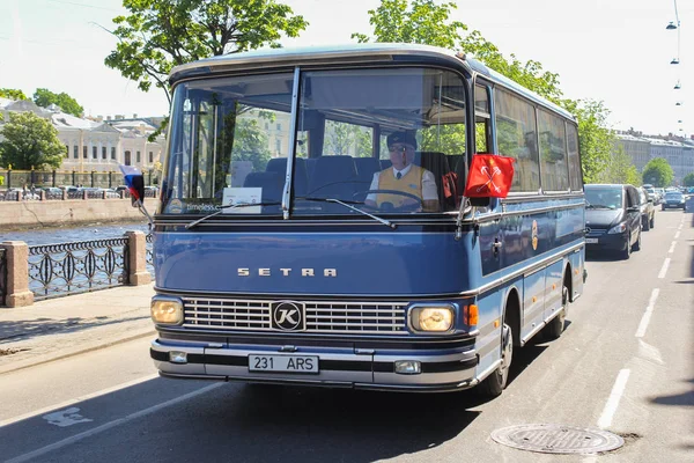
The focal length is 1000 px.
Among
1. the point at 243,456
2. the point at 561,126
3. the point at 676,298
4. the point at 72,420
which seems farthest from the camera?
the point at 676,298

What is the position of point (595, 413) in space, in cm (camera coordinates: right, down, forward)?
(199, 146, 797)

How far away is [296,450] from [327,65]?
272cm

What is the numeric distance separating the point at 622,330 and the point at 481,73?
246 inches

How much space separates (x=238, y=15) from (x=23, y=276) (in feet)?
17.7

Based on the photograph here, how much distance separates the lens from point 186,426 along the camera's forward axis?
7.58 metres

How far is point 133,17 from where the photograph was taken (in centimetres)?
1541

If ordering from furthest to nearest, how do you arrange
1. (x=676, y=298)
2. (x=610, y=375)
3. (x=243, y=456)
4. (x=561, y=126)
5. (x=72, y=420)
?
(x=676, y=298) → (x=561, y=126) → (x=610, y=375) → (x=72, y=420) → (x=243, y=456)

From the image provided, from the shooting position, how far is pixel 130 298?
17516 millimetres

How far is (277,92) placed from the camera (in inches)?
288

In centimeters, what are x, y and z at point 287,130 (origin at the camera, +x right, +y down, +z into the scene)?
(-43, -73, 718)

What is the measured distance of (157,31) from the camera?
15.6m

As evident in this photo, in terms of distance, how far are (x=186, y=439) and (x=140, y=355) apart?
4.74 meters

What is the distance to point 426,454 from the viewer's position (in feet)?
22.0

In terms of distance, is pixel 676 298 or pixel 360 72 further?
pixel 676 298

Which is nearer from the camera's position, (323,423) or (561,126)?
(323,423)

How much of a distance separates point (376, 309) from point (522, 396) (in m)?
2.43

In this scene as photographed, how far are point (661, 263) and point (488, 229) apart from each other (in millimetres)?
18810

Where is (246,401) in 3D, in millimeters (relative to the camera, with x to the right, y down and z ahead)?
(-860, 1457, 8570)

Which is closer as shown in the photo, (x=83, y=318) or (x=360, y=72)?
(x=360, y=72)

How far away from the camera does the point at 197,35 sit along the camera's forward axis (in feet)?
51.2

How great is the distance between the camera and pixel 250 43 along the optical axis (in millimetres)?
15820

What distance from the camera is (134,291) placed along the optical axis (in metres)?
18.6
